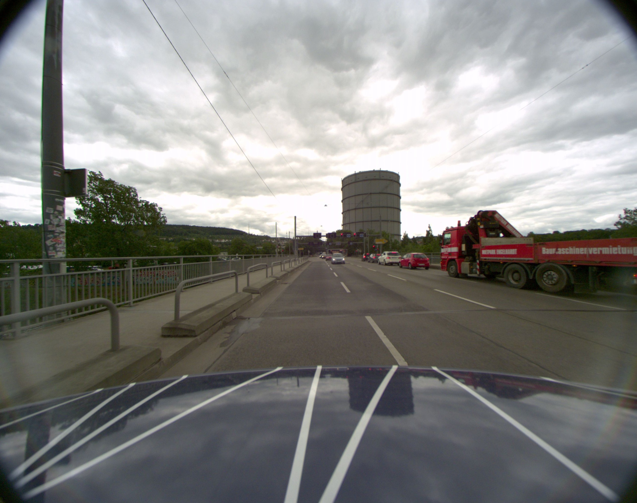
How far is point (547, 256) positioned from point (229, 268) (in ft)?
45.2

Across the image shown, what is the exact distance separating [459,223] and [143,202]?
199 feet

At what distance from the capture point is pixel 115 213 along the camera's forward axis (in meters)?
47.8

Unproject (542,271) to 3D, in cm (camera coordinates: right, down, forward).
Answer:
(770, 59, 774)

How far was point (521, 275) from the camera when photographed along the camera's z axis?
870cm

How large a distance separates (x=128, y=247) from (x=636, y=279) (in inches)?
2546

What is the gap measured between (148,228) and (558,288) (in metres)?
68.4

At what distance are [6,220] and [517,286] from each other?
83237 millimetres

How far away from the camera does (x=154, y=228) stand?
172 feet

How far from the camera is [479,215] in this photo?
11294 mm

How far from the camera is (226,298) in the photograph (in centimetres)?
775

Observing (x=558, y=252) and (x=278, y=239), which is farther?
(x=278, y=239)

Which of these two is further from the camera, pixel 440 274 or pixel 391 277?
pixel 440 274

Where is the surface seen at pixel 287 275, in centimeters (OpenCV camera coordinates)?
(-213, 138, 1454)

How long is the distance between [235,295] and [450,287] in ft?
28.1

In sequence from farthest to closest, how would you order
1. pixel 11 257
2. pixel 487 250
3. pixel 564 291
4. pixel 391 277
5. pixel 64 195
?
pixel 11 257, pixel 391 277, pixel 487 250, pixel 564 291, pixel 64 195

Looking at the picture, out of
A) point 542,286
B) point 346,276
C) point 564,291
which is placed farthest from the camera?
point 346,276

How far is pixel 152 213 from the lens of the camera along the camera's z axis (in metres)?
52.8

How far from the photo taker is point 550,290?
293 inches

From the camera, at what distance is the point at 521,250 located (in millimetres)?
8523

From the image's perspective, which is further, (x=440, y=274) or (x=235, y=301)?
(x=440, y=274)

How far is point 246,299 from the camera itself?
677 centimetres

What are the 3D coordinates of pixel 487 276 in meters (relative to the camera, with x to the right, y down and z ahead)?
(9.84, 1.34, 13.10)
